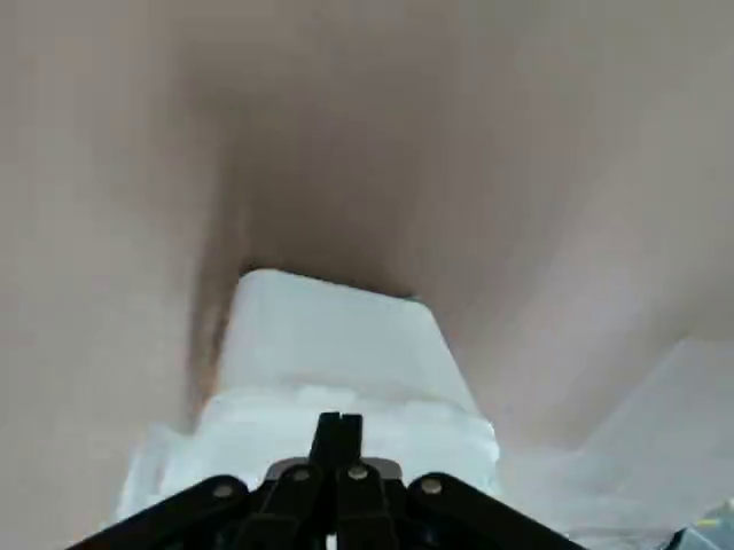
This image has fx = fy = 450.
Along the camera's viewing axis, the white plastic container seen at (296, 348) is 22cm out.
